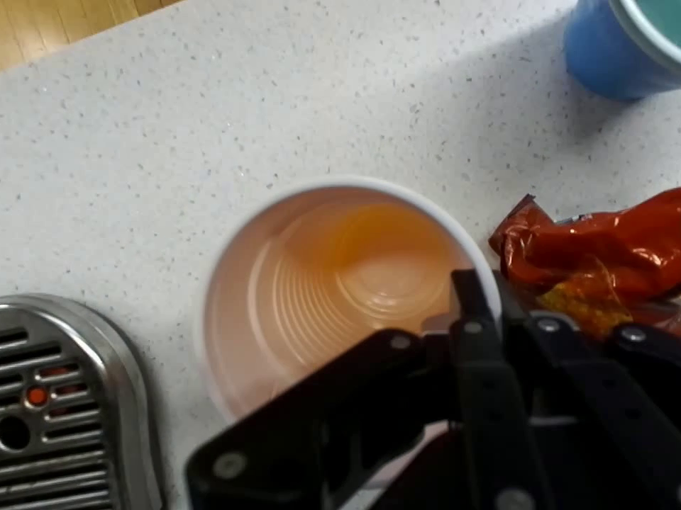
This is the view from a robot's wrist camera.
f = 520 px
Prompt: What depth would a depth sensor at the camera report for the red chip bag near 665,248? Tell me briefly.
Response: The red chip bag near 665,248 lies at roughly 7.7in from the camera.

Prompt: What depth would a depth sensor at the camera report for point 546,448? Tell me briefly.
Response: Point 546,448 lies at roughly 3.4in from the camera.

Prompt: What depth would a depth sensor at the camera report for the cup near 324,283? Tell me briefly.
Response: The cup near 324,283 lies at roughly 9.2in from the camera.

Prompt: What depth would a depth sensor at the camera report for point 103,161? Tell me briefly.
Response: Point 103,161 lies at roughly 12.2in from the camera.

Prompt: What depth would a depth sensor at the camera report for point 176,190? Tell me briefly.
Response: Point 176,190 lies at roughly 12.1in from the camera.

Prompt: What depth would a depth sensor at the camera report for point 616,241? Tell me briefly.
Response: Point 616,241 lies at roughly 8.0in from the camera.

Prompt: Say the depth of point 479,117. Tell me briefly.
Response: In this image, the depth of point 479,117 is roughly 10.8in.

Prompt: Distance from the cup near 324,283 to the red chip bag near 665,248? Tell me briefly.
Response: The distance from the red chip bag near 665,248 to the cup near 324,283 is 5.5in.

